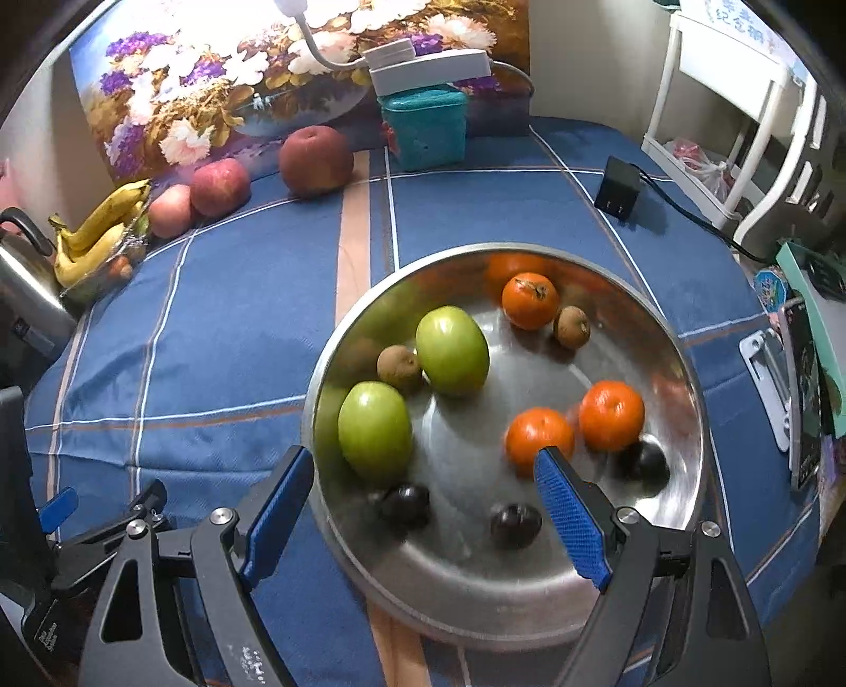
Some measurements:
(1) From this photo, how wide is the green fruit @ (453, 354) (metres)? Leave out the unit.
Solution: 0.037
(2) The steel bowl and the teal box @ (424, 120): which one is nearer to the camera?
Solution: steel bowl
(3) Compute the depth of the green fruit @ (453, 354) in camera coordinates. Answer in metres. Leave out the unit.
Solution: 0.166
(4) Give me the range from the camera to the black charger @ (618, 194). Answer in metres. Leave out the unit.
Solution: 0.232
